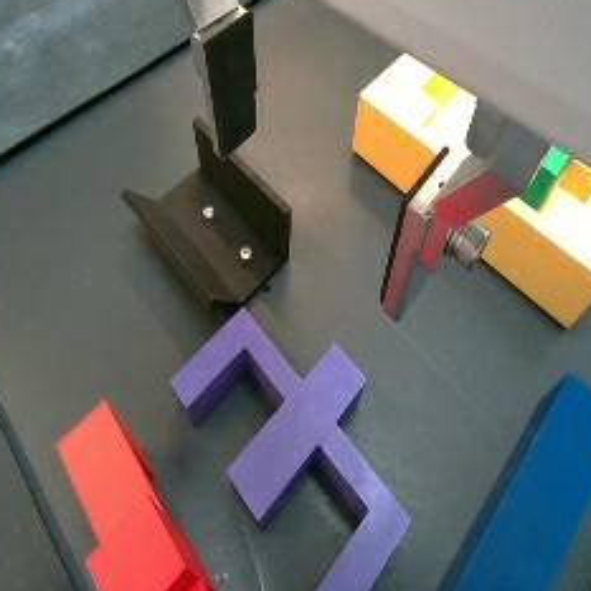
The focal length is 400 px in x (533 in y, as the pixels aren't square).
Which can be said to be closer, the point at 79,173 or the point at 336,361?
the point at 336,361

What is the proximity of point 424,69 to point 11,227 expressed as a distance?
0.409 meters

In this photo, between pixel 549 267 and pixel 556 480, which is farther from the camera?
pixel 549 267

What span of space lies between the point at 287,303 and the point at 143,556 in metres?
0.197

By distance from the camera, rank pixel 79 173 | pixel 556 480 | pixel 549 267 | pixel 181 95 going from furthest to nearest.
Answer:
pixel 181 95 > pixel 79 173 > pixel 549 267 > pixel 556 480

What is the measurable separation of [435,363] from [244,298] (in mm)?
157

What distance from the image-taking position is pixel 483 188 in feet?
0.322

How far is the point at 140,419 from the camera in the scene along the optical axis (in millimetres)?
287

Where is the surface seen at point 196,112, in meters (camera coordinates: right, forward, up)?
(-0.110, 0.433, 0.152)

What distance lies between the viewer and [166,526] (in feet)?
0.573

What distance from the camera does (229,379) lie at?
288 mm

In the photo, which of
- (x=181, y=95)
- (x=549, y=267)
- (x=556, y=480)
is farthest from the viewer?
(x=181, y=95)

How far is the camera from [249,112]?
17.9 centimetres

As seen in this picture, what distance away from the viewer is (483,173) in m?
0.096

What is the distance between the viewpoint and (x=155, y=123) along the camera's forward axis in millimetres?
423

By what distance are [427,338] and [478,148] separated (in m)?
0.239

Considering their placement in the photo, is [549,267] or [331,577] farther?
[549,267]

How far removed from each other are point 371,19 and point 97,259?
333 mm

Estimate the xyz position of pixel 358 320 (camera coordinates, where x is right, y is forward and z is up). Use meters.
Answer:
(0.052, 0.328, -0.016)

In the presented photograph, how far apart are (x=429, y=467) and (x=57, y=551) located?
0.817ft

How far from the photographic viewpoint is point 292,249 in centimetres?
35.7

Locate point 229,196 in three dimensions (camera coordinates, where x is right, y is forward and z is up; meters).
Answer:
(-0.061, 0.366, 0.069)

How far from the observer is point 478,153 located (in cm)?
10.0
